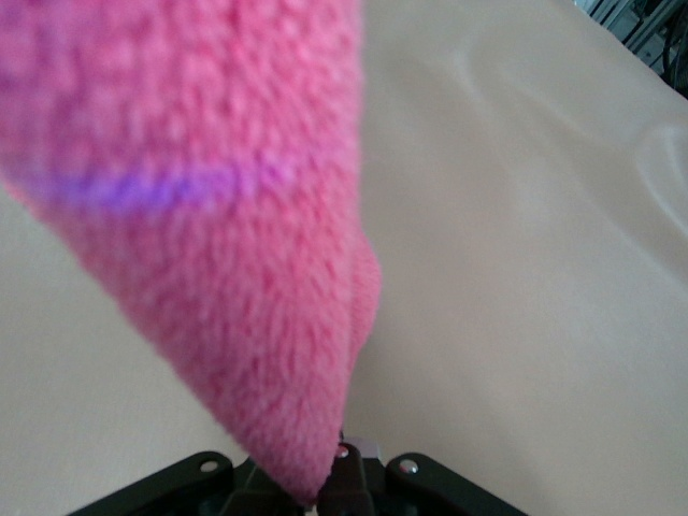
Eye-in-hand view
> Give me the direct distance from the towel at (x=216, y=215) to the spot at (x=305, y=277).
2.3 cm
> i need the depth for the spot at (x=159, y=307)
6.8 cm
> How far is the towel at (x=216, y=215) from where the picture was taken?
6.7 cm
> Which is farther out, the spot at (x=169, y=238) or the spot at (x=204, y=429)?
the spot at (x=204, y=429)
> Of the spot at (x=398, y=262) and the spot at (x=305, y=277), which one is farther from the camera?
the spot at (x=398, y=262)
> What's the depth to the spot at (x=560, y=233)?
39.4 cm
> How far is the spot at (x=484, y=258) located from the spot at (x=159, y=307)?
33.0 cm
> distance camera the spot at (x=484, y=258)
36.3 cm
